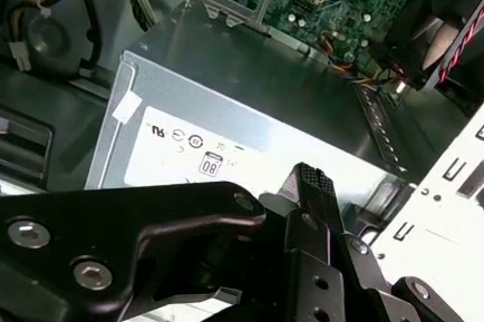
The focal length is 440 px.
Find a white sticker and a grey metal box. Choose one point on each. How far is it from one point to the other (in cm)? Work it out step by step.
White sticker: pixel (131, 100), depth ≈ 19.1 cm
Grey metal box: pixel (214, 101), depth ≈ 19.2 cm
Offset in the image plane ≈ 3.6 cm
Depth offset = 19.2 - 19.1 = 0.1 cm
Straight-line distance = √(offset in the image plane² + depth offset²) = √(3.6² + 0.1²) = 3.6 cm
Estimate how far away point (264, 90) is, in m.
0.219
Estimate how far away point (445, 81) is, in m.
0.186
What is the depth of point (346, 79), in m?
0.319
